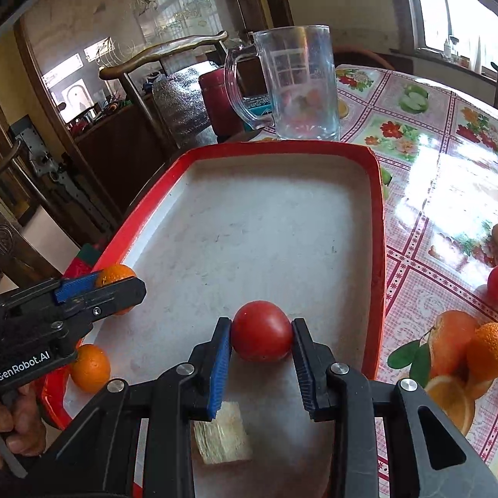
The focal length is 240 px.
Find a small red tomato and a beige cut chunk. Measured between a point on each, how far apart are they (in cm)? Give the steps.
Small red tomato: at (262, 332), depth: about 10.6 cm
Beige cut chunk: at (221, 439), depth: about 8.2 cm
Offset across the image: about 5.0 cm
Depth offset = 10.6 - 8.2 = 2.4 cm
Total distance = sqrt(offset across the image^2 + depth offset^2) = sqrt(5.0^2 + 2.4^2) = 5.5 cm
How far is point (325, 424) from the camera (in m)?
0.097
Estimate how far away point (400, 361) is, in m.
0.108
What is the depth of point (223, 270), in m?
0.170
